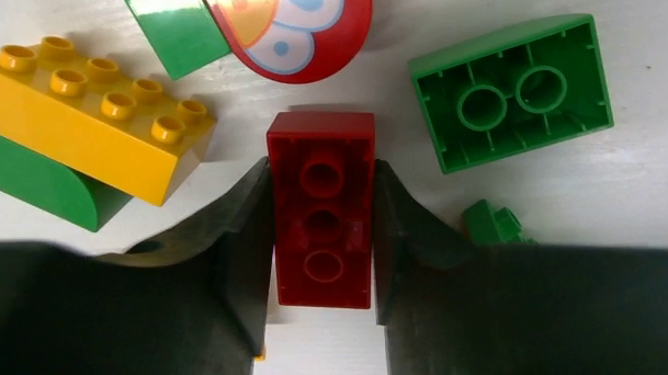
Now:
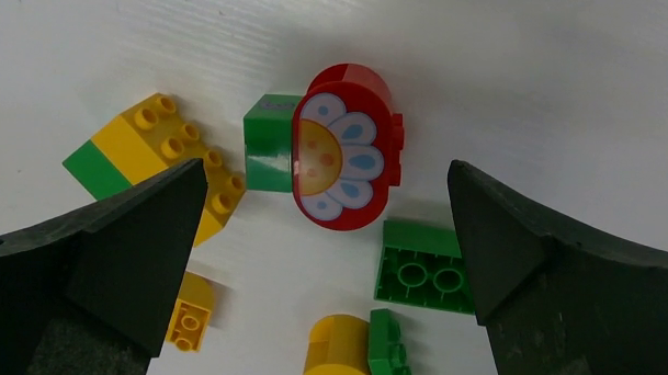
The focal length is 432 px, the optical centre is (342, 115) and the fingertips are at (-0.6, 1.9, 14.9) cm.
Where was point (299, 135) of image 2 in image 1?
out of view
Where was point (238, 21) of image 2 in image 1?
out of view
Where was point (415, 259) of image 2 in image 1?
[473, 79]
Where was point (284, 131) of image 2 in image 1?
out of view
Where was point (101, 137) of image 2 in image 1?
out of view
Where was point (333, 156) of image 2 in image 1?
out of view
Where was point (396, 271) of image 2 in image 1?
[454, 111]
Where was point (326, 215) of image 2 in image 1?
[295, 61]
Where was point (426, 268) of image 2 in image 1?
[497, 86]
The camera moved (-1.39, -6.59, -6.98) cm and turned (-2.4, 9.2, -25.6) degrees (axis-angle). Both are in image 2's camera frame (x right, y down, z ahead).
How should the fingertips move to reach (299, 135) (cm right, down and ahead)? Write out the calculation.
In image 1: out of view, so can't triangulate
Depth ≈ 16.4 cm
Right of the camera = (x - centre x) · depth / focal length = (299 - 342) · 16.4 / 432 = -1.6 cm
Down from the camera = (y - centre y) · depth / focal length = (135 - 115) · 16.4 / 432 = 0.8 cm
From the fingertips = (right, down, depth) - fingertips = (-1.6, 0.8, 16.4) - (-0.6, 1.9, 14.9) = (-1.0, -1.1, 1.5) cm
Is that point where the fingertips would close? no
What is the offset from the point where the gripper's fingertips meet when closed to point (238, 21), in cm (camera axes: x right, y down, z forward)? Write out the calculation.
In image 1: out of view, so can't triangulate
Depth ≈ 18.2 cm
Right of the camera = (x - centre x) · depth / focal length = (238 - 342) · 18.2 / 432 = -4.4 cm
Down from the camera = (y - centre y) · depth / focal length = (21 - 115) · 18.2 / 432 = -4.0 cm
From the fingertips = (right, down, depth) - fingertips = (-4.4, -4.0, 18.2) - (-0.6, 1.9, 14.9) = (-3.8, -5.9, 3.3) cm
Is that point where the fingertips would close? no
